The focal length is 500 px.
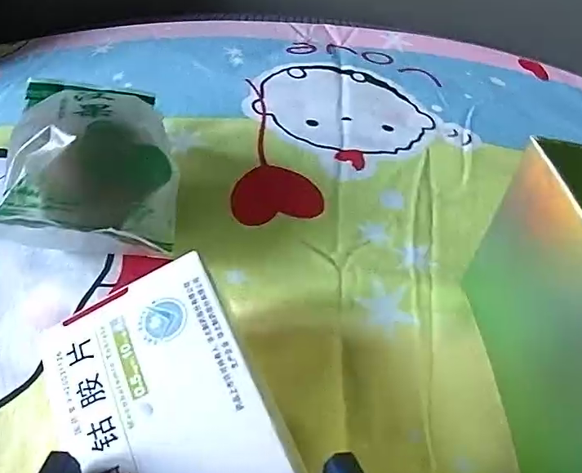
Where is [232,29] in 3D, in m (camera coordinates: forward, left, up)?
(0.366, 0.039, 0.162)

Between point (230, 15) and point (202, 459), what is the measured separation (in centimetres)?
39.2

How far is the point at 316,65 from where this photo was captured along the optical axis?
0.32 meters

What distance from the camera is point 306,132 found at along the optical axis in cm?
26.3

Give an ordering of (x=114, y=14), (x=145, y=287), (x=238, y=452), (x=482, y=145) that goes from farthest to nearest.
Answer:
1. (x=114, y=14)
2. (x=482, y=145)
3. (x=145, y=287)
4. (x=238, y=452)

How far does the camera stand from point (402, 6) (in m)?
0.44

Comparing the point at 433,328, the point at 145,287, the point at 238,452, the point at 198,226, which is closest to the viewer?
the point at 238,452

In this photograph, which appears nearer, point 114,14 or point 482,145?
point 482,145

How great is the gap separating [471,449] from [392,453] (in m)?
0.03

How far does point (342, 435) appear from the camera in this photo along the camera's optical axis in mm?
147

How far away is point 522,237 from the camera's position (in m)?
0.15

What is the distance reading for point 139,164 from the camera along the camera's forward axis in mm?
166

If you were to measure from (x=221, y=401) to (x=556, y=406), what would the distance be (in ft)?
0.32

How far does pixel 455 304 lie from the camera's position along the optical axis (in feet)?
0.61

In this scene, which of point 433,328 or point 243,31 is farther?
point 243,31

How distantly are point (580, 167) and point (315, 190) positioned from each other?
11.8 centimetres

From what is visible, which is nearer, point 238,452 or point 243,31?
point 238,452

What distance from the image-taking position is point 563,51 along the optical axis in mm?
444

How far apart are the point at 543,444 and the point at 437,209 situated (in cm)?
12.1

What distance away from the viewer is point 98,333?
0.416 feet

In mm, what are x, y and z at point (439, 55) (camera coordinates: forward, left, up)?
(357, -116, 141)

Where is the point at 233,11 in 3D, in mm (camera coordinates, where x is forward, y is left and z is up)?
(440, 45, 216)

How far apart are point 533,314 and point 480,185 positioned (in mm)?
115
